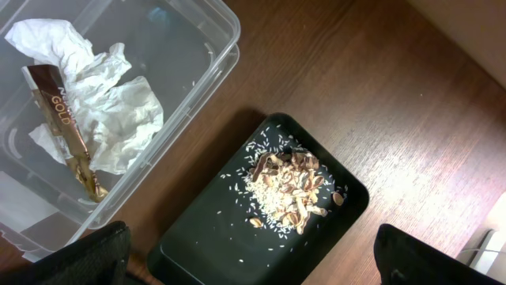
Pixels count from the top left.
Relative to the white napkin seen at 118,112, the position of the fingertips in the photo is lower.
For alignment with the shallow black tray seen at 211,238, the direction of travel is left.
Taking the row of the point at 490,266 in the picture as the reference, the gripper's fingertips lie above it.
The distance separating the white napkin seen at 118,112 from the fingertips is 29 cm.
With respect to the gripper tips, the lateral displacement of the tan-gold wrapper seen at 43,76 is 23 cm left.
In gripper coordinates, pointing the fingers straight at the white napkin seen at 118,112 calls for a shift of 17 cm left and 3 cm down.
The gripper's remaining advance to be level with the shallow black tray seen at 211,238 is 21 cm.
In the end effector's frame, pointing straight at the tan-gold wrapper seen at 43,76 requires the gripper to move up.
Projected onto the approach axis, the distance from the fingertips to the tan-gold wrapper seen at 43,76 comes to 21 cm.
